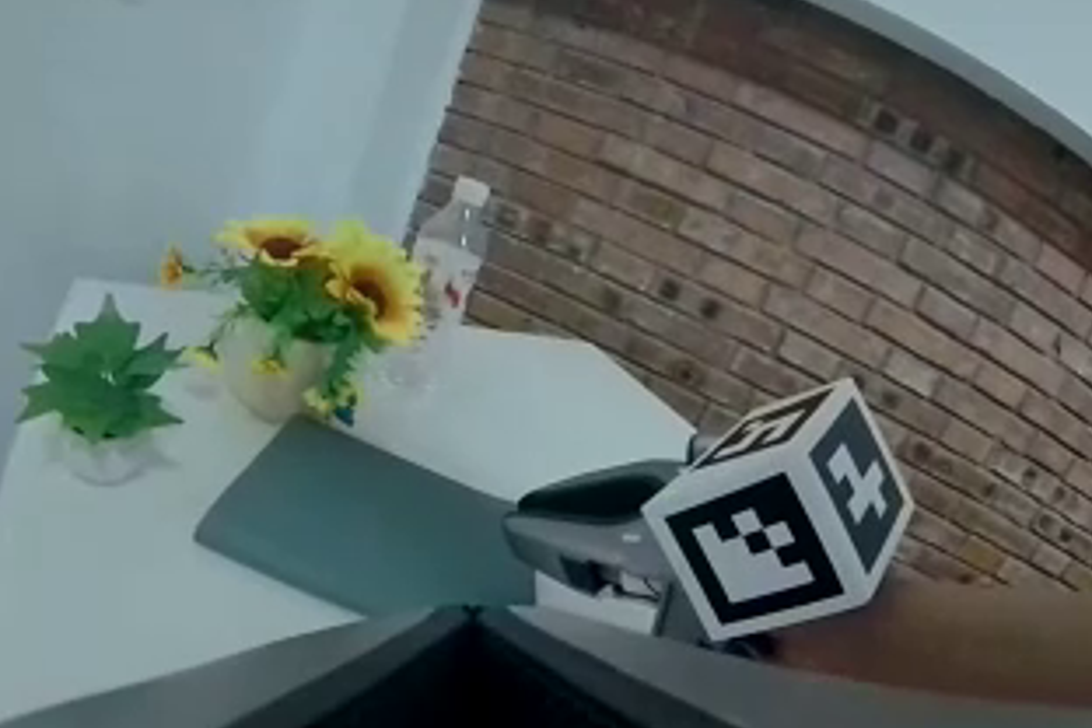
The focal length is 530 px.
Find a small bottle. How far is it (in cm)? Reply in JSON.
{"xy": [456, 236], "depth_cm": 49.3}
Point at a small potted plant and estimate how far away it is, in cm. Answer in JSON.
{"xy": [96, 376], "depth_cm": 28.4}
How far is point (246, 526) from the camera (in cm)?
31.1
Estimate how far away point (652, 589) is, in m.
0.224
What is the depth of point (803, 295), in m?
0.830
